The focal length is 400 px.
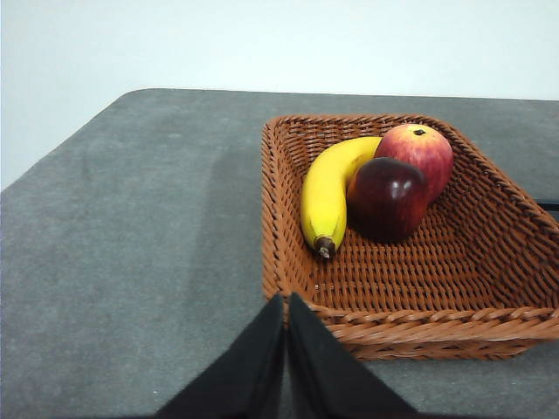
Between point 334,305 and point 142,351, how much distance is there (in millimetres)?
126

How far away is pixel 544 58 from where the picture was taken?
0.69m

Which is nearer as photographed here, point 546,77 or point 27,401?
point 27,401

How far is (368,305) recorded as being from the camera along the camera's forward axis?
0.27 m

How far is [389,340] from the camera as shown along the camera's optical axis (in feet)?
0.62

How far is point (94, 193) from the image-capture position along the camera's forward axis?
0.41m

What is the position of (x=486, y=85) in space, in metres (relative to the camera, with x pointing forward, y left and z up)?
(0.719, -0.362, 0.226)

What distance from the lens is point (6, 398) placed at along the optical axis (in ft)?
0.71

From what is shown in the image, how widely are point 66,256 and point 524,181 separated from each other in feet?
1.55

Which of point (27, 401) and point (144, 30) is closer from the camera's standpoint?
point (27, 401)

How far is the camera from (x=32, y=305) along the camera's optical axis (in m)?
0.28

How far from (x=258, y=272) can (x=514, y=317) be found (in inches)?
6.96

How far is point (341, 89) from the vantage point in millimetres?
727

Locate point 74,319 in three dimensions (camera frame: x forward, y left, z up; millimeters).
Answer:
(268, 142, -73)

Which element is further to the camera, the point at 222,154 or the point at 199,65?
the point at 199,65

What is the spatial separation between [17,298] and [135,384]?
4.83 inches

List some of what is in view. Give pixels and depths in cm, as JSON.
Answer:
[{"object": "curved yellow banana", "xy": [327, 195], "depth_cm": 31.3}, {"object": "red-orange fruit", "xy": [418, 148], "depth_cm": 34.0}, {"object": "shiny maroon round fruit", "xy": [386, 197], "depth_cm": 30.2}]

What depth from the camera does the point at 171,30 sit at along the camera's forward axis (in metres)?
0.67
